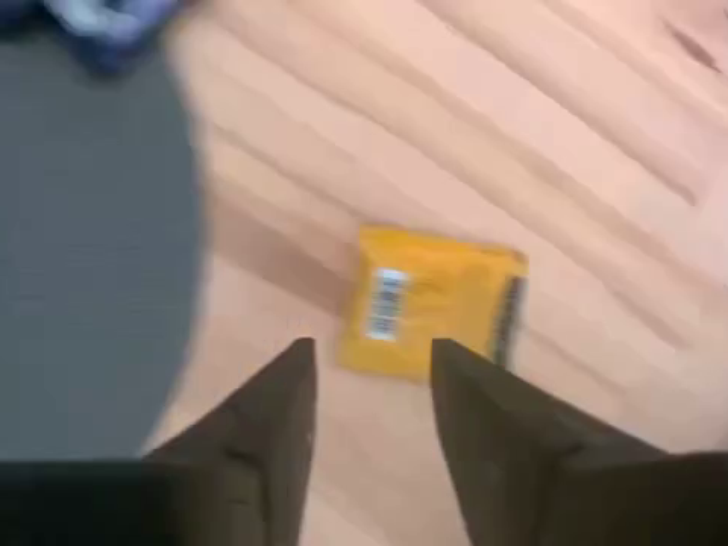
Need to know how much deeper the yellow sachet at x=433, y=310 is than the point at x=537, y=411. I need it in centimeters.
14.6 centimetres
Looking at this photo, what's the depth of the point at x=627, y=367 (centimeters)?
22.8 centimetres
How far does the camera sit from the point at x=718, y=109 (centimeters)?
22.2 centimetres
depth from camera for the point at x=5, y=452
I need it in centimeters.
21.6 centimetres
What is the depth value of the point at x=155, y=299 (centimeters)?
21.4 centimetres
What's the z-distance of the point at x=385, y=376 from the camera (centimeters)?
22.3 centimetres
